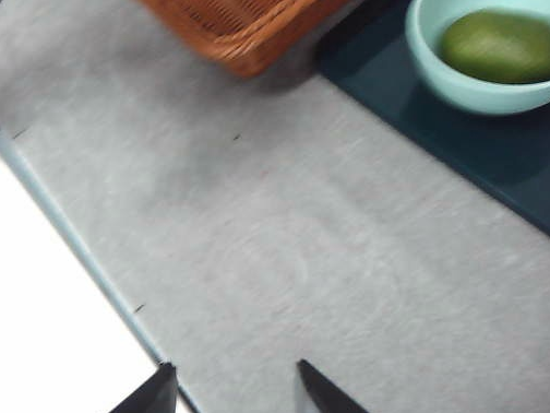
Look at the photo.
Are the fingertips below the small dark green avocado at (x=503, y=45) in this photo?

yes

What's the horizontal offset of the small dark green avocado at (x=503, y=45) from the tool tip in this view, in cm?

right: 16.7cm

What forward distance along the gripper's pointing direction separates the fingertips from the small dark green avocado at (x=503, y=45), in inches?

approx. 9.0in

